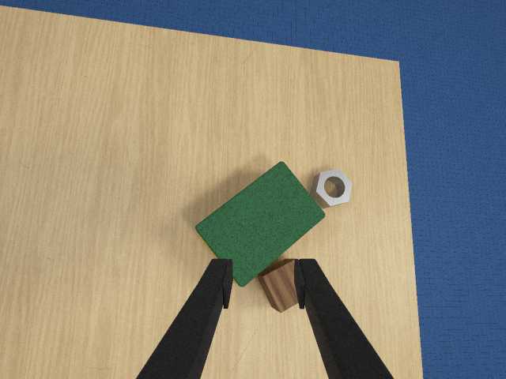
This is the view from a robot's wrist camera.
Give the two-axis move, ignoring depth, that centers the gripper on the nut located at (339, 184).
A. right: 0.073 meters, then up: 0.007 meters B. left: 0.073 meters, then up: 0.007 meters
A.
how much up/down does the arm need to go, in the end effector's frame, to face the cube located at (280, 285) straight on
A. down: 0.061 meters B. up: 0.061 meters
A.
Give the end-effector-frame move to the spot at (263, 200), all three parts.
right: 0.001 meters, then up: 0.004 meters, then forward: 0.114 meters
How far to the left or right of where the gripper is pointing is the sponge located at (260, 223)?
left: 0.002 meters
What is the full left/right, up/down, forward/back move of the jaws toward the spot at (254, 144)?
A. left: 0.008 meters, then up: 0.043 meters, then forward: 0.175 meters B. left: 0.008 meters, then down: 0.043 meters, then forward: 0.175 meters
A.
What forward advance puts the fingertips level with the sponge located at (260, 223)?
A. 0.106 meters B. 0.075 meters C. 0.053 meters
A.
